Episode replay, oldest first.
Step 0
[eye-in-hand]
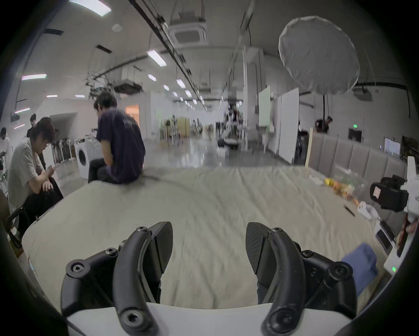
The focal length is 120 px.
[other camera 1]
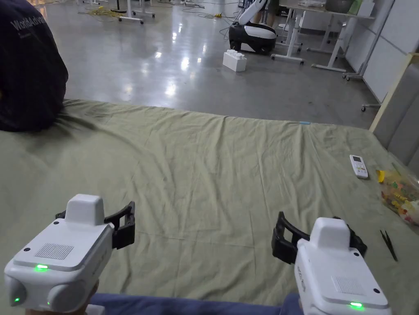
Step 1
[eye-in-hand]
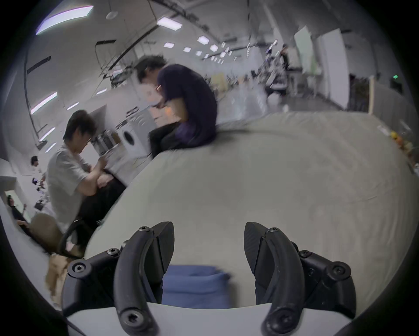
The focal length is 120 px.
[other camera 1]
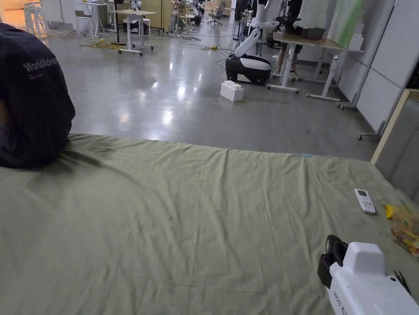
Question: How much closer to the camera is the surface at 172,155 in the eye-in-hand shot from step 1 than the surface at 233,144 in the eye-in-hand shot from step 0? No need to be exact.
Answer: 313 cm

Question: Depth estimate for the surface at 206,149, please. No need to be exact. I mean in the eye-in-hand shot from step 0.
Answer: 433 cm

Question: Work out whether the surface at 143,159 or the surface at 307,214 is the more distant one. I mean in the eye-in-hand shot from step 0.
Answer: the surface at 143,159

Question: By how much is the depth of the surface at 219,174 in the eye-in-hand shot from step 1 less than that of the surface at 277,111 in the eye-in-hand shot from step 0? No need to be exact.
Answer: 267 cm

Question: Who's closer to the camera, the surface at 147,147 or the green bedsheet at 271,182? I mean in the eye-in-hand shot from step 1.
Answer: the green bedsheet at 271,182

